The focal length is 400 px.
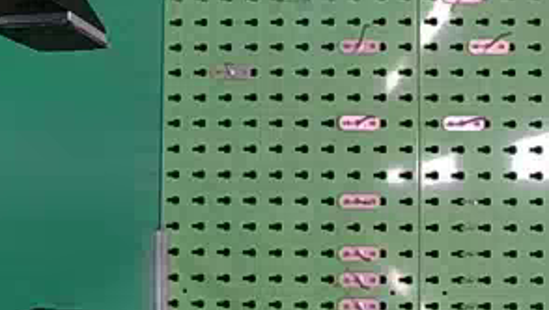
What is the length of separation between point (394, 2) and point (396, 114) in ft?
0.715

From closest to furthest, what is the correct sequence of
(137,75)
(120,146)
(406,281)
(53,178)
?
1. (53,178)
2. (120,146)
3. (137,75)
4. (406,281)

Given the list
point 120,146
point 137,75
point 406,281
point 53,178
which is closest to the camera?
point 53,178

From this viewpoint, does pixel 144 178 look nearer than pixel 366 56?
Yes

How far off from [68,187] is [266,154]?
0.376 meters

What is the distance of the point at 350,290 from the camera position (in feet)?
2.450

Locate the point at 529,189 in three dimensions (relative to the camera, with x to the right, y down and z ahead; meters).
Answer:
(0.486, 0.065, 0.742)

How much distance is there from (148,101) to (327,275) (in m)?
0.460

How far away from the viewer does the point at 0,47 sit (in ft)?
1.284

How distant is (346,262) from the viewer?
75.2cm

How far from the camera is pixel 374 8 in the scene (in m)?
0.788

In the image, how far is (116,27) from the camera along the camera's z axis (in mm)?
620

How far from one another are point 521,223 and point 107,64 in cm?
76.8

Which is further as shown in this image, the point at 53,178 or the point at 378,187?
the point at 378,187

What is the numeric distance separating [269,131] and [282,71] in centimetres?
12.7

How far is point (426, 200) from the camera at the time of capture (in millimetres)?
755

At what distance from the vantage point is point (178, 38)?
809 millimetres

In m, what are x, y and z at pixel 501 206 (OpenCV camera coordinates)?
(0.432, 0.097, 0.742)

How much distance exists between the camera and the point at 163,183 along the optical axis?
2.584 ft

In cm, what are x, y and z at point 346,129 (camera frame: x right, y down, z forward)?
(13.9, -4.8, 77.2)

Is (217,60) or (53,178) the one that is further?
(217,60)

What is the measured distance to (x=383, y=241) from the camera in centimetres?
75.1

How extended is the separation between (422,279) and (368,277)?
0.103 metres
